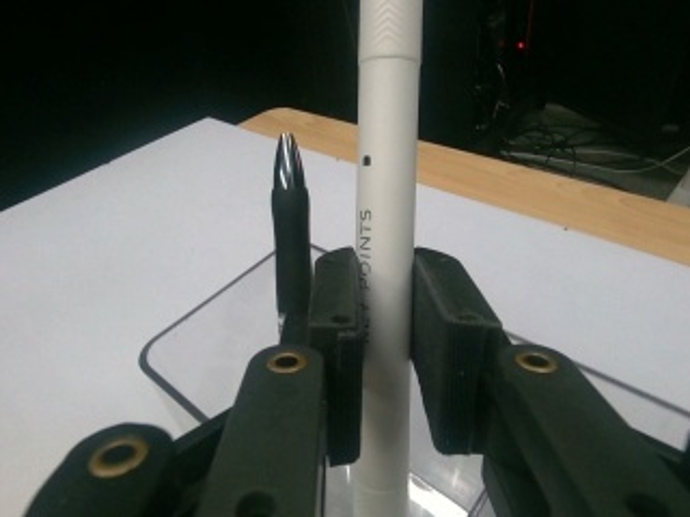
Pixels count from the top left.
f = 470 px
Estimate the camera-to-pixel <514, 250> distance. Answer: Roughly 12 inches.
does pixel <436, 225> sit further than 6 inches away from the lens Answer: Yes.
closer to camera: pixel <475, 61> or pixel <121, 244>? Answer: Pixel <121, 244>.
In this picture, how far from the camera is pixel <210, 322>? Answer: Roughly 5 inches.
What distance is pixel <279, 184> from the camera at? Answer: Roughly 6 inches.
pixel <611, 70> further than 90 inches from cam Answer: No.
